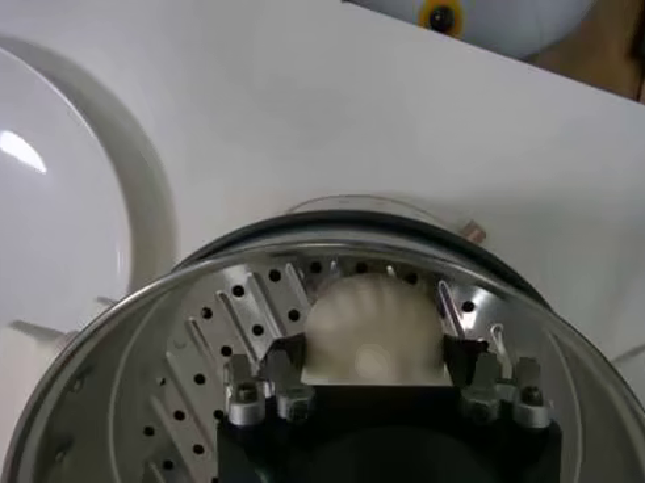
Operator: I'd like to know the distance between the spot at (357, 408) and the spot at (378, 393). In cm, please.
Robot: They're about 1.1cm apart.
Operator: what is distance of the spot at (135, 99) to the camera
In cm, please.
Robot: Roughly 37.4cm from the viewpoint.
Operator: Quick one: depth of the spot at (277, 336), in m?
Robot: 0.246m from the camera.
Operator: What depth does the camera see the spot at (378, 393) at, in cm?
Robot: It's roughly 15.8cm from the lens.
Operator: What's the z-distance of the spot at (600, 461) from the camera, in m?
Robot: I'd estimate 0.220m.
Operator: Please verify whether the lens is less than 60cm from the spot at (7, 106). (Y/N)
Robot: Y
